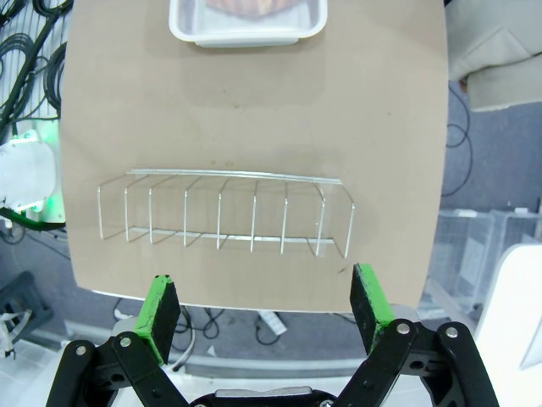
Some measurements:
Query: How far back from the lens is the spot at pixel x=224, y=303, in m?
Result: 0.450 meters.
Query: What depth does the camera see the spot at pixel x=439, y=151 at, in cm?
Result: 39.6 centimeters.
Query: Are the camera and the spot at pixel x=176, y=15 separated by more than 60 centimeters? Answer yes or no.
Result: No.
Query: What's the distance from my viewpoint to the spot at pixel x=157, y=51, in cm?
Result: 38.9 centimeters.
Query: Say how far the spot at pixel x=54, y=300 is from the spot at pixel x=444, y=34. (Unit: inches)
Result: 90.6 inches.
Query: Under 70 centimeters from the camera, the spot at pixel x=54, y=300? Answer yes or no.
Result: No.
